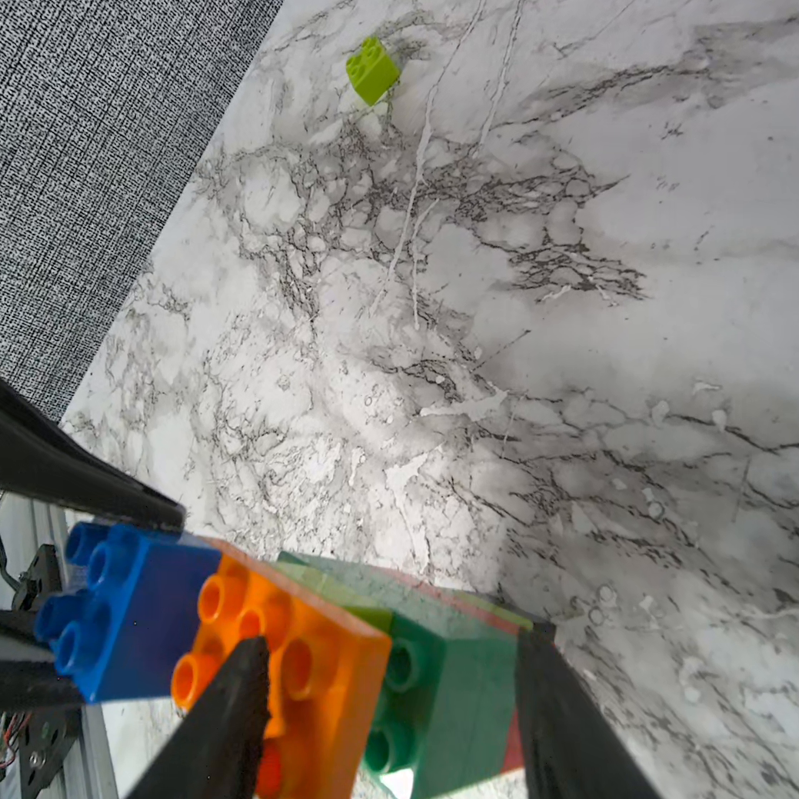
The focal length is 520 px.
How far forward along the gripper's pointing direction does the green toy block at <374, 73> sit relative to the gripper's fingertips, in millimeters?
367 mm
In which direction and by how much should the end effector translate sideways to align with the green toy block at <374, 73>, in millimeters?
left 15 mm
